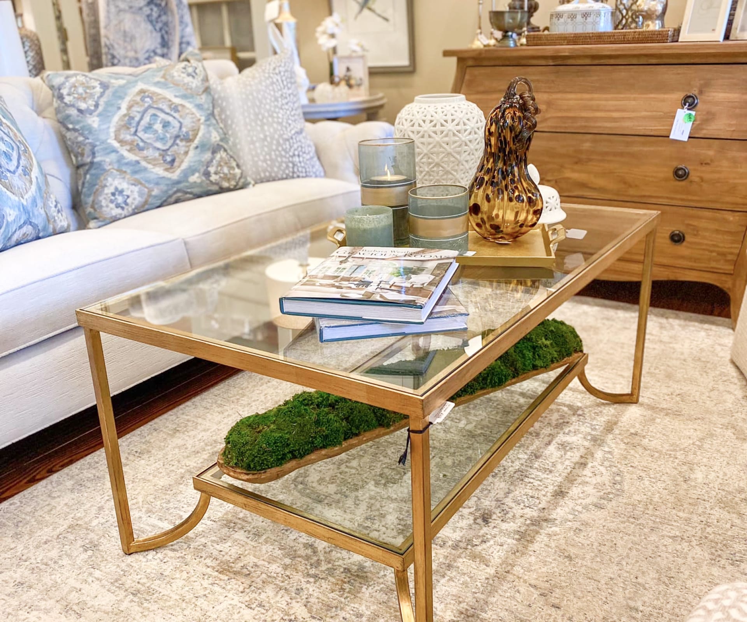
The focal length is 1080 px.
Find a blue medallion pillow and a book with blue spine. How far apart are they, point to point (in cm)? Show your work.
Blue medallion pillow: at (142, 137), depth ≈ 296.2 cm
Book with blue spine: at (373, 285), depth ≈ 200.8 cm
Offset across the image ≈ 76.5 cm
Depth offset = 296.2 - 200.8 = 95.4 cm
Total distance = √(offset across the image² + depth offset²) = √(76.5² + 95.4²) = 122.3 cm
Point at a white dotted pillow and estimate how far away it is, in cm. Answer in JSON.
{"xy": [266, 122], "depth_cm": 324.4}
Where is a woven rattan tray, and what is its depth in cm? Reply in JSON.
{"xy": [603, 37], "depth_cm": 309.8}
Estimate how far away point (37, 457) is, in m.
2.554
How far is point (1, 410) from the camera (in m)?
2.412
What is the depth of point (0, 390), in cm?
240.7
